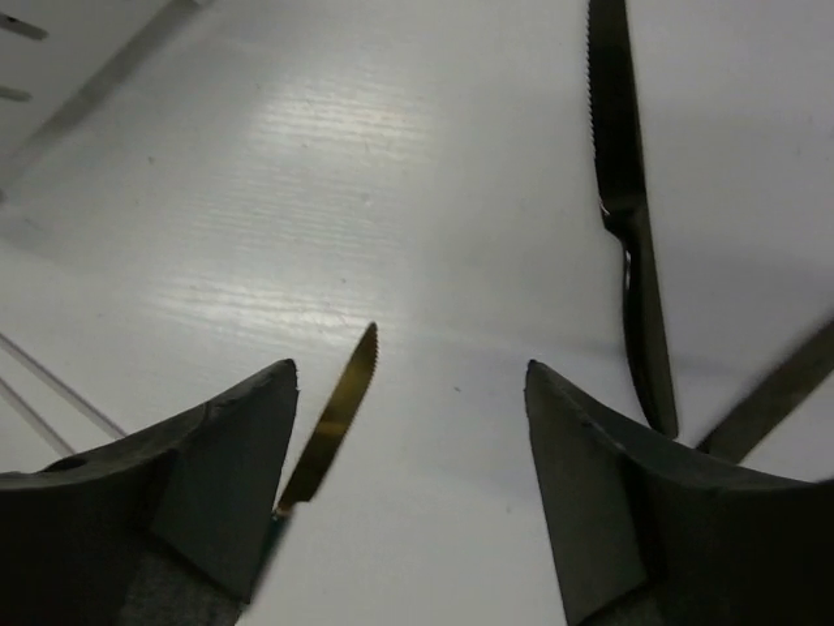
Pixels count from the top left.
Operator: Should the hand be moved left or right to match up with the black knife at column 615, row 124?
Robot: Right, as far as I can tell.
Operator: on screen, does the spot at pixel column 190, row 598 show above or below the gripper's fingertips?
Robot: The spot at pixel column 190, row 598 appears below the gripper's fingertips in the shot.
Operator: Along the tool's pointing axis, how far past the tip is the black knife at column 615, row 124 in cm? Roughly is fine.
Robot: 11 cm.
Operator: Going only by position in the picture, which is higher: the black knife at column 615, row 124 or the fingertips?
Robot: The black knife at column 615, row 124 is higher in the picture.
